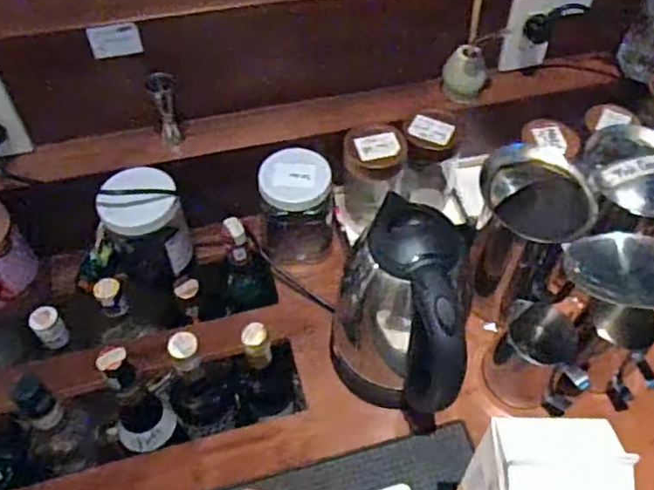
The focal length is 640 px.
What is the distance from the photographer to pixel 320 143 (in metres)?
0.915

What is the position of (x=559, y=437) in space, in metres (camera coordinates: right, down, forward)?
(0.166, 0.137, 0.454)

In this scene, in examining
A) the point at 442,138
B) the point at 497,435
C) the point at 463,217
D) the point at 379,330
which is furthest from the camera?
the point at 463,217

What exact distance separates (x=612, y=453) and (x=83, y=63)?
28.35 inches

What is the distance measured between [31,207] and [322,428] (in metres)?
0.439

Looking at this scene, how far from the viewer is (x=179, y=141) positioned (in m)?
0.821

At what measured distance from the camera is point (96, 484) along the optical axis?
2.336 feet

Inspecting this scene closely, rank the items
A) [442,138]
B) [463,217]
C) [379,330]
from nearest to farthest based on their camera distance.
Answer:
1. [379,330]
2. [442,138]
3. [463,217]

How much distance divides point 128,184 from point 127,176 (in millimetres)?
10

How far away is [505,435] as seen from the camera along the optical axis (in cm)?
45.9

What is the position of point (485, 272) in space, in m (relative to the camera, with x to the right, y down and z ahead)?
(0.188, 0.032, 0.744)

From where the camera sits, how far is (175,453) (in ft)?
2.408

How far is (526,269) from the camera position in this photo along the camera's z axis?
724mm

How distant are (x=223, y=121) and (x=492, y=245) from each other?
0.387 m

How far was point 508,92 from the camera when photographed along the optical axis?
2.833 feet

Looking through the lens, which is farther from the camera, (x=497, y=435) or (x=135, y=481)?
(x=135, y=481)

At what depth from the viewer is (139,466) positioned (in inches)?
28.34

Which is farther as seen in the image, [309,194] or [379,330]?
[309,194]

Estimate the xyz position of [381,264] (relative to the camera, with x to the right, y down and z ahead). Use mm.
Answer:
(54, 19, 624)

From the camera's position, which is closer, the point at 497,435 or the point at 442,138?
the point at 497,435

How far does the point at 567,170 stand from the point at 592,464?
0.364 metres

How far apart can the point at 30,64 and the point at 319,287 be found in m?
0.440

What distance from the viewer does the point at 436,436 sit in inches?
29.01
